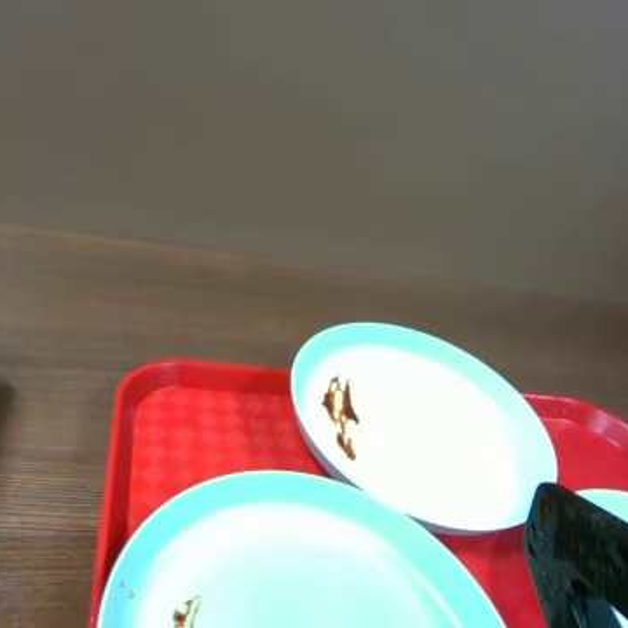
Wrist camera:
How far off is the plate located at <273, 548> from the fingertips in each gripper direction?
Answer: right by 0.6 in, down by 6.5 in and forward by 5.5 in
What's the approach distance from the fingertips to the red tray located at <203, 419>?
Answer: roughly 9.2 in
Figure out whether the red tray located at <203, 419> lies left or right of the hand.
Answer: left
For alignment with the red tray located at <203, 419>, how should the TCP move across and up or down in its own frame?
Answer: left by 1.1 in and down by 6.0 in
